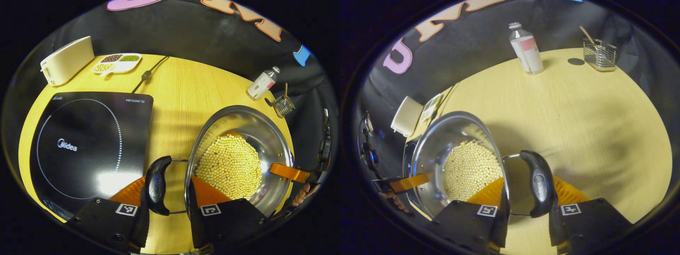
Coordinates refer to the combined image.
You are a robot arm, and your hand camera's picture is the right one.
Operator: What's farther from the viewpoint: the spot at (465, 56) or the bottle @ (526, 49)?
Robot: spot at (465, 56)
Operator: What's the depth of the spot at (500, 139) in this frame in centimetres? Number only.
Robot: 23.5
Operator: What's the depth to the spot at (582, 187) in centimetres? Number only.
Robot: 13.2
